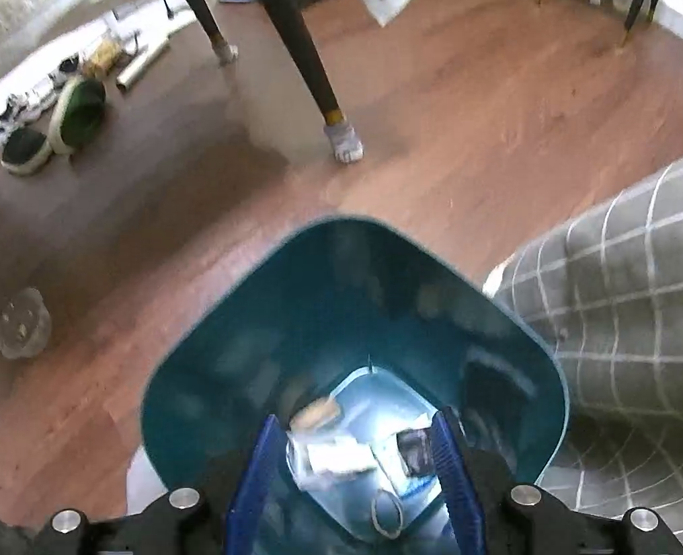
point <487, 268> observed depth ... 0.569 m
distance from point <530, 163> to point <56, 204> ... 1.006 m
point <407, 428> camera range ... 0.446 m
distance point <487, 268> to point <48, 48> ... 1.682 m
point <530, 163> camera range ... 0.652 m
